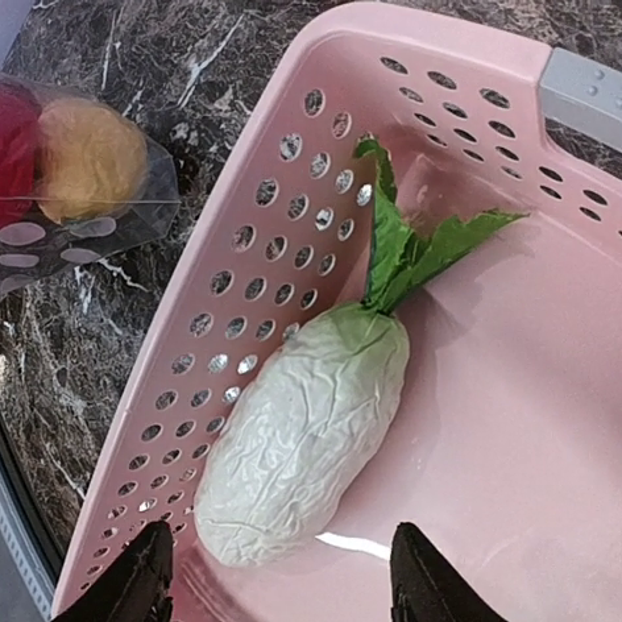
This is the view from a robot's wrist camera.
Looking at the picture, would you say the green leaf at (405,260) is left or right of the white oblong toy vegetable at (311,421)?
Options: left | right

right

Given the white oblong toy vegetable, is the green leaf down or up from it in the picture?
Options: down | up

up

